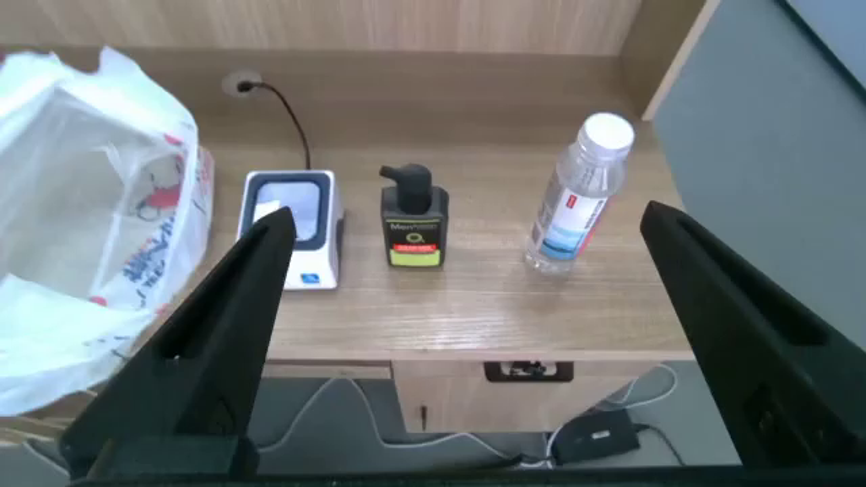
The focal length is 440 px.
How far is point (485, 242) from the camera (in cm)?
52.1
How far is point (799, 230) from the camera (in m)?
1.49
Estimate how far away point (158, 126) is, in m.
0.51
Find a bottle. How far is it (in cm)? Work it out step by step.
Position in the image: (413, 200)
Endpoints: (382, 215), (447, 215)
Size in pixels = 447 - 382 = 65 px
Real size ≈ 6.2 cm
Depth = focal length · real size / size in pixels = 440 · 6.2 / 65 = 42.0 cm
